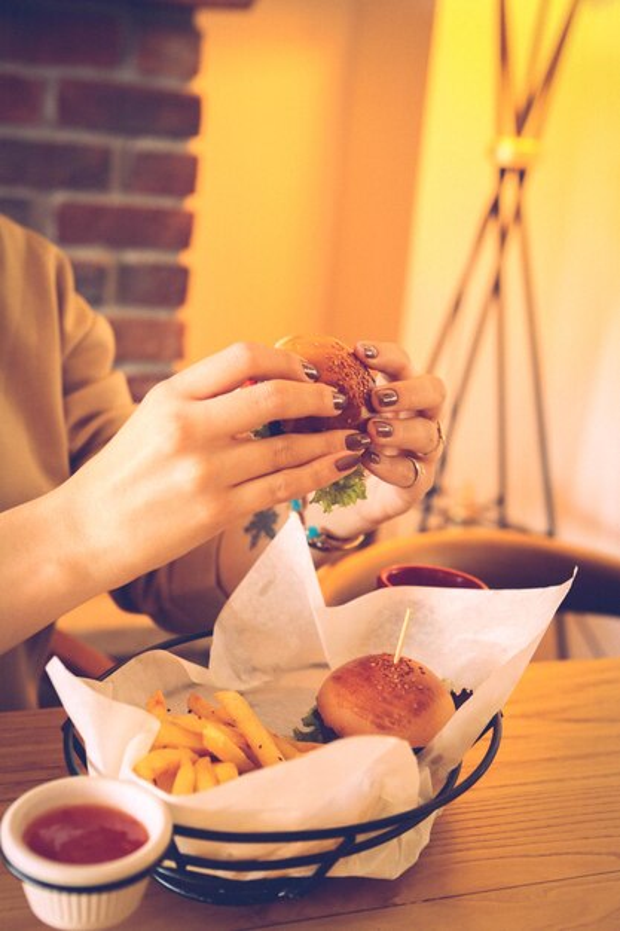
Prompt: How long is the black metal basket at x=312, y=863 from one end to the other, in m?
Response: 0.210 meters

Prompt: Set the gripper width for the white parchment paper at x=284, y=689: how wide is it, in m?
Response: 0.275 meters

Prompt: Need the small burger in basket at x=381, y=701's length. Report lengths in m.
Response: 0.084 meters

